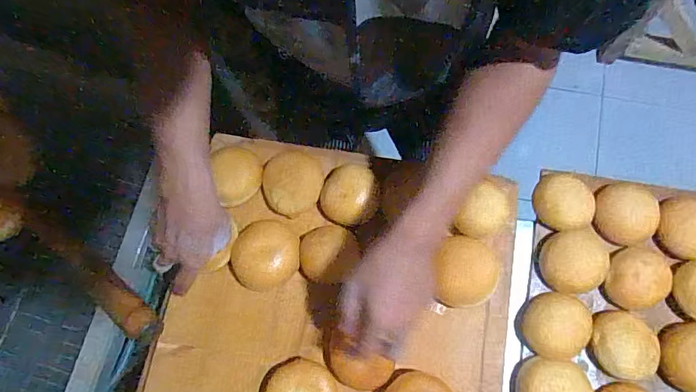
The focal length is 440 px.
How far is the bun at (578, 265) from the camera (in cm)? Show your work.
Endpoints: (537, 261), (610, 261)
Actual size ≈ 9.7 cm
Apparent size = 610 - 537 = 73 px
Depth = focal length · actual size / apparent size = 440 · 9.7 / 73 = 58.5 cm
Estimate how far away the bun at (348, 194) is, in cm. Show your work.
Endpoints: (347, 163), (347, 226)
Actual size ≈ 8.5 cm
Apparent size = 226 - 163 = 63 px
Depth = focal length · actual size / apparent size = 440 · 8.5 / 63 = 59.4 cm
